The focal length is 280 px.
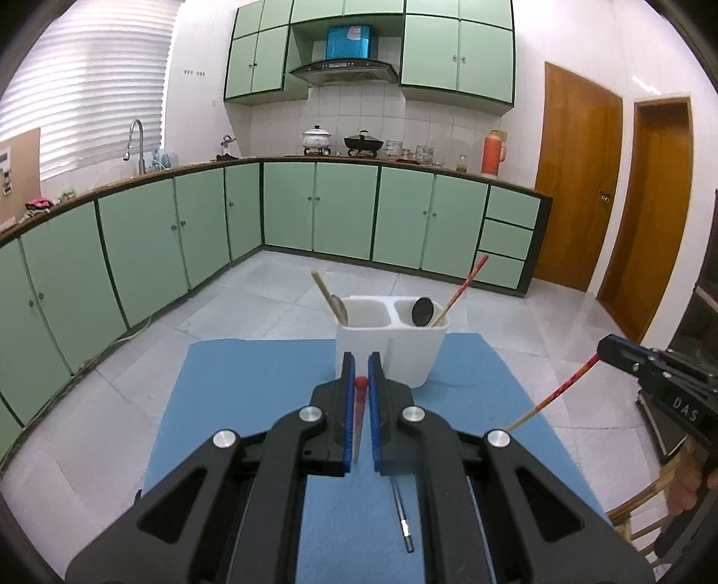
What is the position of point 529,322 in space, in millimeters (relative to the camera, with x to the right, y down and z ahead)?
(1102, 177, 1555)

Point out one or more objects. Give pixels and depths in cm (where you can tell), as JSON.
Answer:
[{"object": "blue mat", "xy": [251, 382], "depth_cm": 38.6}, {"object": "white two-compartment holder", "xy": [391, 344], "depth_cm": 35.3}, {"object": "red-ended chopstick", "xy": [359, 404]}]

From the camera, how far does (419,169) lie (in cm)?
163.3

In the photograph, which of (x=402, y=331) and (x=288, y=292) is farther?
(x=288, y=292)

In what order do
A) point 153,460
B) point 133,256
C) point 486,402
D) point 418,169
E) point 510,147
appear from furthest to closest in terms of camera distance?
point 510,147
point 418,169
point 133,256
point 486,402
point 153,460

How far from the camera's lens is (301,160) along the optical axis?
1.812m

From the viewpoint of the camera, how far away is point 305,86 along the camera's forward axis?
1.912 meters

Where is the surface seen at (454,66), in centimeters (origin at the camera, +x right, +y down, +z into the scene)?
(62.9, -152.9, 128.9)

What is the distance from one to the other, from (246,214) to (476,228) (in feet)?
5.460

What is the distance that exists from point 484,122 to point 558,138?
0.681 metres

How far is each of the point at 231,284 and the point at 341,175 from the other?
3.447 feet

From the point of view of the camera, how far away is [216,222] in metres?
1.592

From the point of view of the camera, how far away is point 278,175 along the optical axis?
6.267 ft

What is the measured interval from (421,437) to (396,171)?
1.840 m

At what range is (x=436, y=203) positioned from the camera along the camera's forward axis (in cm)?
171.0

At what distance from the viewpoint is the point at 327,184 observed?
6.085ft

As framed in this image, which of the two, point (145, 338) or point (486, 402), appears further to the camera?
point (145, 338)

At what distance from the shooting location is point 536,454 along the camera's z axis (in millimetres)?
286
